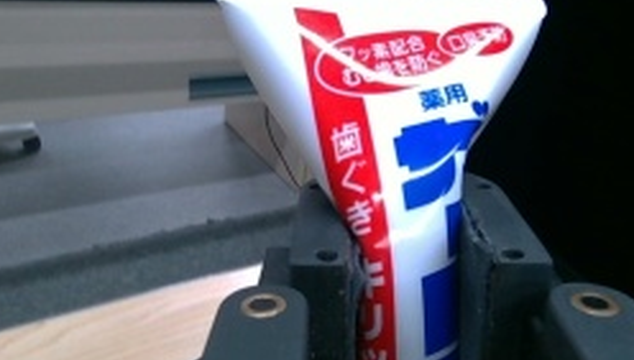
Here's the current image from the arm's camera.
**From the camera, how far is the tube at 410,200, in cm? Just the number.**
8.8

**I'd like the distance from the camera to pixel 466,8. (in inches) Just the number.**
3.7

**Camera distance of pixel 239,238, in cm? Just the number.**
155.3

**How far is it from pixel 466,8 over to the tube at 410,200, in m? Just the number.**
0.035

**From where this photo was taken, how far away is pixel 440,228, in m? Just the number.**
0.089

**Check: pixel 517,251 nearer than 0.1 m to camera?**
yes

